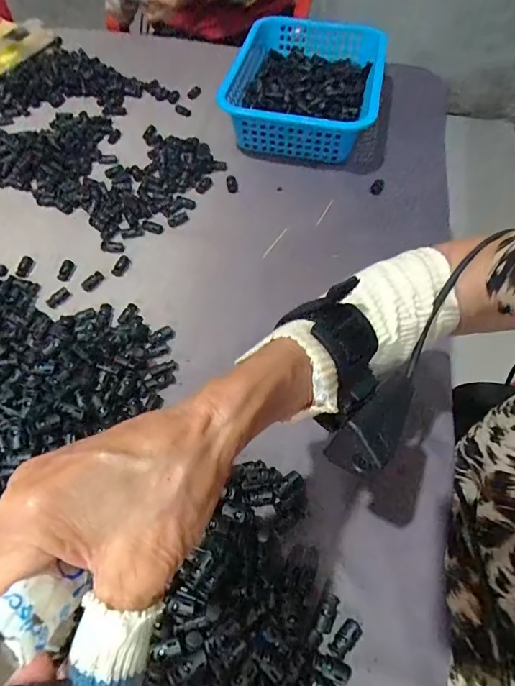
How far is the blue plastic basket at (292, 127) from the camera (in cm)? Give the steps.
Edges: (216, 93), (381, 93)
Real span ~ 26.1 cm
Span in the image = 381 - 216 = 165 px
Focal length ~ 430 px
Depth = focal length * real span / span in the image = 430 * 26.1 / 165 = 68.0 cm
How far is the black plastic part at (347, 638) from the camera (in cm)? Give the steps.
Edges: (357, 622), (332, 655)
Real span ~ 3.1 cm
Span in the image = sqrt((357 - 332)**2 + (655 - 622)**2) = 41 px
Depth = focal length * real span / span in the image = 430 * 3.1 / 41 = 32.5 cm
